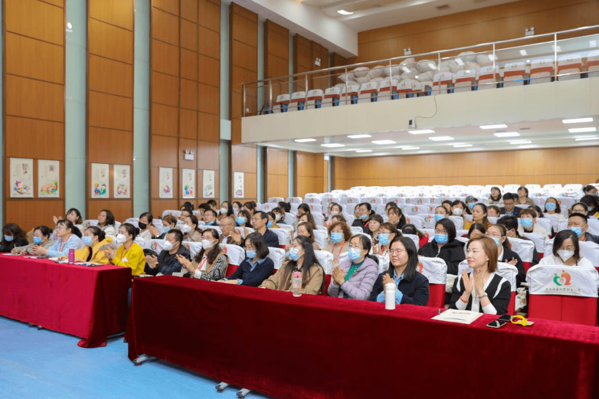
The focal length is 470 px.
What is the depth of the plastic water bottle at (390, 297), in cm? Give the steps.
Edge pixels: (390, 282), (389, 309)
True size ~ 17.5 cm
Size in the image = sqrt((390 - 389)**2 + (309 - 282)**2) = 27 px
Depth = focal length * true size / size in the image = 470 * 17.5 / 27 = 304.6 cm
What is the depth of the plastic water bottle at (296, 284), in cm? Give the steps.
Edge pixels: (297, 271), (297, 296)
True size ~ 19.1 cm
Size in the image = 296 - 271 = 25 px
Depth = focal length * true size / size in the image = 470 * 19.1 / 25 = 359.1 cm
